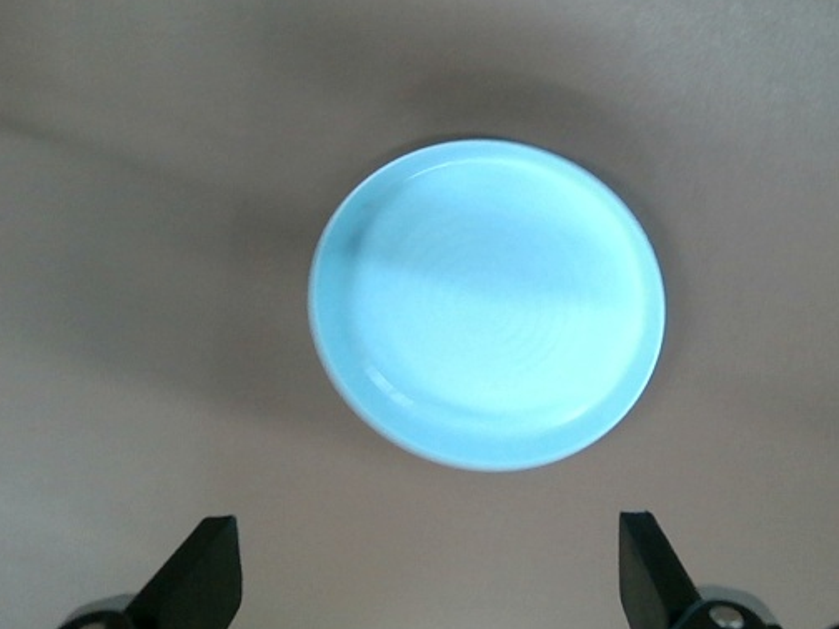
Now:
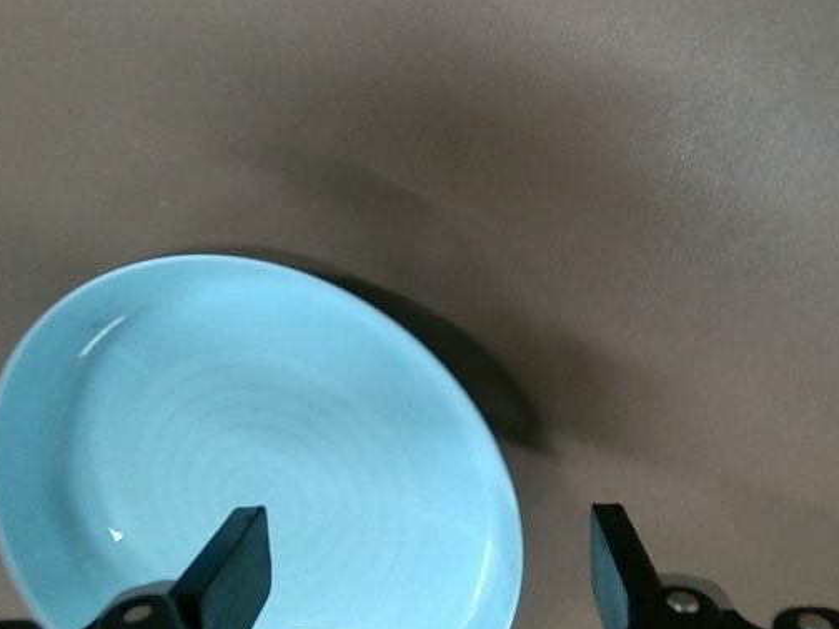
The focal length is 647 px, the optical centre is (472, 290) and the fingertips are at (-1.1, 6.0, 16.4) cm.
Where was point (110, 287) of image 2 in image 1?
[381, 176]
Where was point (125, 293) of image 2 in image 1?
[389, 180]
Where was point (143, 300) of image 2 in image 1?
[400, 182]
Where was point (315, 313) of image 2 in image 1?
[518, 175]
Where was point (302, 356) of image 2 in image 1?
[509, 205]
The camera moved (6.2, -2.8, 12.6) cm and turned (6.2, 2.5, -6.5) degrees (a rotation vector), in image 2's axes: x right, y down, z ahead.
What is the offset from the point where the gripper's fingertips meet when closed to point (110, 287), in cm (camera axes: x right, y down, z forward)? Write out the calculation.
In image 1: (381, 176)
Lens distortion: small
Without the rotation = (381, 176) rotated by (-6.2, -2.5, 6.5) degrees = (363, 235)
Parallax in x = 363 - 110 = 253 px
Pixels from centre = 363 - 472 = -109 px
Depth = (focal length * move right - pixels from centre * move ahead) / parallax = (647 * 6.2 - (-109) * 12.6) / 253 = (4011.4 - (-1373.4)) / 253 = 5384.8 / 253 = 21.3 cm
Right of the camera = (x - centre x) * depth / focal length = (110 - 472) * 21.3 / 647 = -11.9 cm
Down from the camera = (y - centre y) * depth / focal length = (287 - 290) * 21.3 / 647 = -0.1 cm
Offset = (right, down, depth) - fingertips = (-11.9, -0.1, 21.3) - (-1.1, 6.0, 16.4) = (-10.8, -6.1, 4.9) cm
Would the fingertips close on that exact spot? no
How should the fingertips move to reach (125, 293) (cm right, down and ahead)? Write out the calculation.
In image 1: (389, 180)
Lens distortion: small
Without the rotation = (389, 180) rotated by (-6.2, -2.5, 6.5) degrees = (370, 240)
Parallax in x = 370 - 125 = 245 px
Pixels from centre = 370 - 472 = -102 px
Depth = (focal length * move right - pixels from centre * move ahead) / parallax = (647 * 6.2 - (-102) * 12.6) / 245 = (4011.4 - (-1285.2)) / 245 = 5296.6 / 245 = 21.6 cm
Right of the camera = (x - centre x) * depth / focal length = (125 - 472) * 21.6 / 647 = -11.6 cm
Down from the camera = (y - centre y) * depth / focal length = (293 - 290) * 21.6 / 647 = 0.1 cm
Offset = (right, down, depth) - fingertips = (-11.6, 0.1, 21.6) - (-1.1, 6.0, 16.4) = (-10.5, -5.9, 5.2) cm
Would the fingertips close on that exact spot? no
